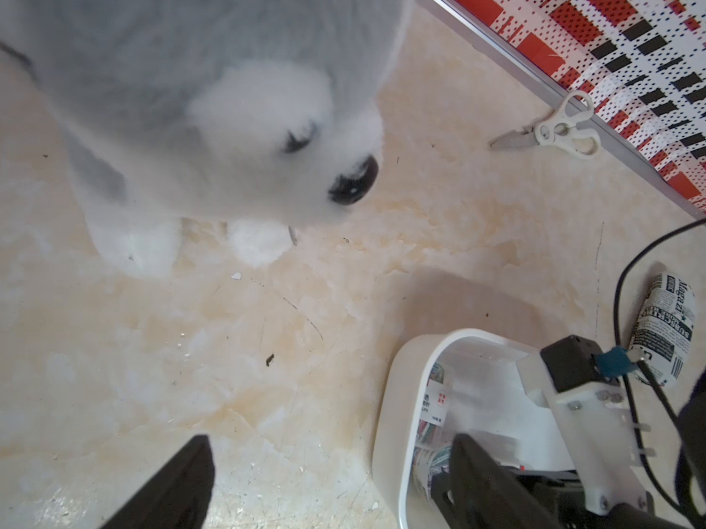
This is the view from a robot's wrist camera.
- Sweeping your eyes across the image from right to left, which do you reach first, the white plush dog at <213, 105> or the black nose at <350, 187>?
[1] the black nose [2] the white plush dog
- [1]
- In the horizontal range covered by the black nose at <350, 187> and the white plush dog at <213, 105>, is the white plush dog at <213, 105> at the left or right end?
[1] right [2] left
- [2]
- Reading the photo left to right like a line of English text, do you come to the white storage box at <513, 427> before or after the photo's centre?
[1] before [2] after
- [2]
